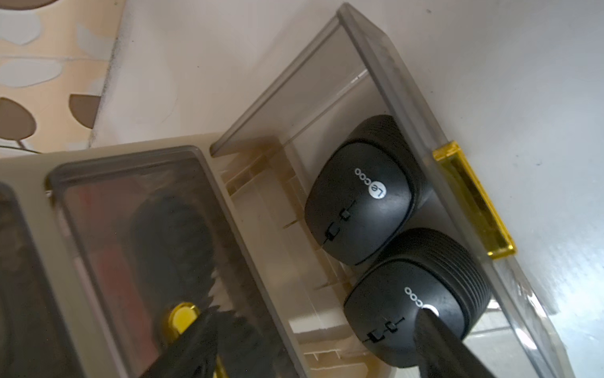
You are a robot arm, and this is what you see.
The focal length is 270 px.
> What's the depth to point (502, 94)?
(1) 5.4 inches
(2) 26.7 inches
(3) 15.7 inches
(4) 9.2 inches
(1)
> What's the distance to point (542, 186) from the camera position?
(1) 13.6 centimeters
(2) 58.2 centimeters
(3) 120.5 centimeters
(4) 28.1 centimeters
(1)
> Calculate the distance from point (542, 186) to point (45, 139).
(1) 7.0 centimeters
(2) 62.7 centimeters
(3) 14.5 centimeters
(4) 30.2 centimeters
(2)
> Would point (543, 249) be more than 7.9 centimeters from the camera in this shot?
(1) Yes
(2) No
(1)
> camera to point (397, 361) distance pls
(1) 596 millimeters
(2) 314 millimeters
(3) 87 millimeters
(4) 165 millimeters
(4)
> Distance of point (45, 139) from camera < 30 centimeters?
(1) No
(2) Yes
(1)
